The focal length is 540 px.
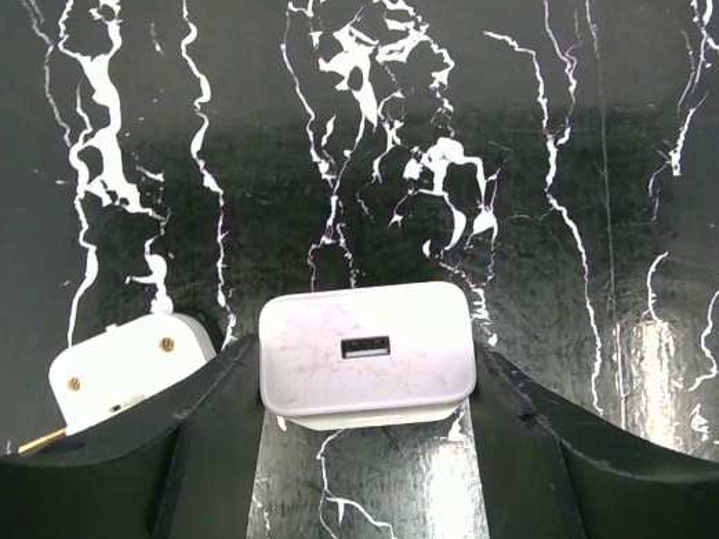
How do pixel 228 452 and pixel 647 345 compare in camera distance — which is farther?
pixel 647 345

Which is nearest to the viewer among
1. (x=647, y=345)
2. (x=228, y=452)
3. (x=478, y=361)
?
(x=228, y=452)

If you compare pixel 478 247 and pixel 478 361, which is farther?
pixel 478 247

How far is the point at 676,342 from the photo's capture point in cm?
20.2

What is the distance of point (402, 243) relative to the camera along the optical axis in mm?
206

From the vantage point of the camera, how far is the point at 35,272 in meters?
0.21

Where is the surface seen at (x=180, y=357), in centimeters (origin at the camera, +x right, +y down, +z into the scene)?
(-6.3, 3.1, 19.0)

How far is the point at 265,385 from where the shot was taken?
13.2 cm

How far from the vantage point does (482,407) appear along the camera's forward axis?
128mm

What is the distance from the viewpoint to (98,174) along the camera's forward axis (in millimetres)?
210

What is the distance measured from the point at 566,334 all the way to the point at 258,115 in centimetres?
14.5

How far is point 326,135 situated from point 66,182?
0.332 feet

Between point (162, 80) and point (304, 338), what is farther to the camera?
point (162, 80)

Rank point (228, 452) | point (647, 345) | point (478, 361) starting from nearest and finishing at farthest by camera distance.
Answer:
point (228, 452), point (478, 361), point (647, 345)

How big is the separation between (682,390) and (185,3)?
0.802ft

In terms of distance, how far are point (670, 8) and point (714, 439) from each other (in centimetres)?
16.9

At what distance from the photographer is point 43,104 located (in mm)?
212

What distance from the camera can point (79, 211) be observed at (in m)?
0.21

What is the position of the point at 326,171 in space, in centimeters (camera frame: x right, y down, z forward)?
(-1.3, -3.7, 20.8)

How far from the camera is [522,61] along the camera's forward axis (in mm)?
209

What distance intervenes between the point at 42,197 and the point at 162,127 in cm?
5.3

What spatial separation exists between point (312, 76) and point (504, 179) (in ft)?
0.28

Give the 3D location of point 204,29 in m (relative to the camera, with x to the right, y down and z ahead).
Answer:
(-0.060, -0.093, 0.212)
